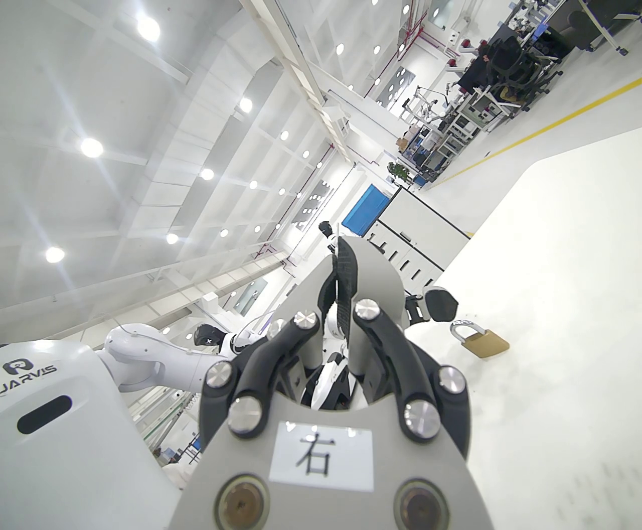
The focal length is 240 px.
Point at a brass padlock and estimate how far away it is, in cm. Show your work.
Pixel: (484, 343)
Opposite edges: (453, 322), (498, 353)
Size in pixels = √((498 - 453)² + (353 - 322)²) = 55 px
Real size ≈ 6.3 cm
Depth = focal length · real size / size in pixels = 240 · 6.3 / 55 = 27.5 cm
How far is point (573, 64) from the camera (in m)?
2.597
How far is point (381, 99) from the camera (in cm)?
544.1
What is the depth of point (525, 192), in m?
0.465
